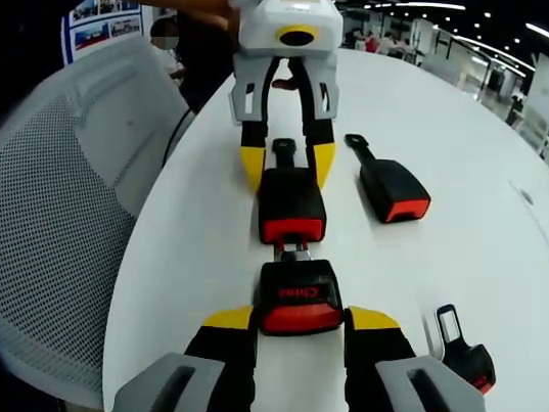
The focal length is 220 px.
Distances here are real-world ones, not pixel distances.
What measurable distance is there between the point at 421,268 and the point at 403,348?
121mm

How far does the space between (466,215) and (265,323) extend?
0.254 metres

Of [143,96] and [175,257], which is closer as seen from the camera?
[175,257]

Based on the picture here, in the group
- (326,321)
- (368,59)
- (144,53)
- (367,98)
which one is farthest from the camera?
(368,59)

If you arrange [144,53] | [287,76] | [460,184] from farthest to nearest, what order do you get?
[287,76]
[144,53]
[460,184]

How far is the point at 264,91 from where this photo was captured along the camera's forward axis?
0.172 m

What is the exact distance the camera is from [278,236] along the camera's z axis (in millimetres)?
167

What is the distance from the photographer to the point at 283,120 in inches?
12.99

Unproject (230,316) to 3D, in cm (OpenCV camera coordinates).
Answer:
(-2.1, 5.1, 9.1)

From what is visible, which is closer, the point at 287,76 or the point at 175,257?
the point at 175,257

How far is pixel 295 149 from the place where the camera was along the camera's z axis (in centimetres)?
26.3

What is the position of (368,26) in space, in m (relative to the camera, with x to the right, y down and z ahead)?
(2.141, -4.363, 3.511)

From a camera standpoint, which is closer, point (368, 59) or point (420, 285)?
point (420, 285)

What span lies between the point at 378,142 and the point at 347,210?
152 mm

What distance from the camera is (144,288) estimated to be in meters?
0.150

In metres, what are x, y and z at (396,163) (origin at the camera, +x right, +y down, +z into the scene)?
(0.132, -0.047, 0.207)

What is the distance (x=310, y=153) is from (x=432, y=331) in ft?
0.629

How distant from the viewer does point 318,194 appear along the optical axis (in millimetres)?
177

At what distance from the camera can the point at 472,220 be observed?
0.180m

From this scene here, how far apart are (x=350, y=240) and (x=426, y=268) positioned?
0.077m

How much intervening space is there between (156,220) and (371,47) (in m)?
5.338

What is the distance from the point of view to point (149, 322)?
131 millimetres

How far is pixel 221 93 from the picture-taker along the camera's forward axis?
0.448 metres
